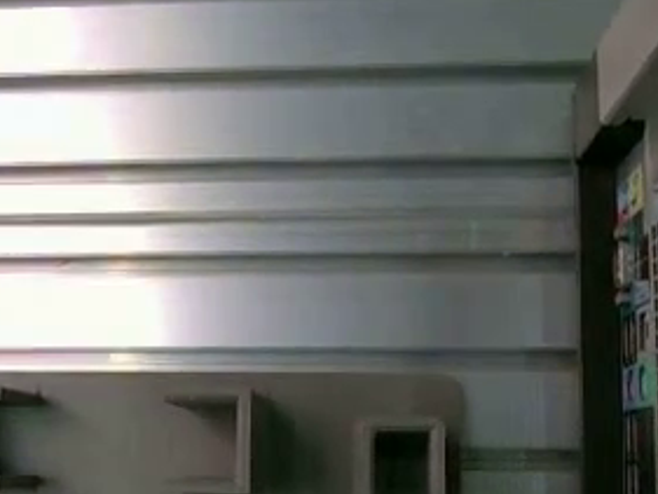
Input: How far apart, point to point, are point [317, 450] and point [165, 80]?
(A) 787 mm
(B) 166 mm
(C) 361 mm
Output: B
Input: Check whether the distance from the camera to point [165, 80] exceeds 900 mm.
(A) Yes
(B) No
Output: B
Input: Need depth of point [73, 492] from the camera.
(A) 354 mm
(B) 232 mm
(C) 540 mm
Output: A
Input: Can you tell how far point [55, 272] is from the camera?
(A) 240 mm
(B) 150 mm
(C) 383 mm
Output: C
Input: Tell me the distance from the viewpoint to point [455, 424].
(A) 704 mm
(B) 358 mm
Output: B
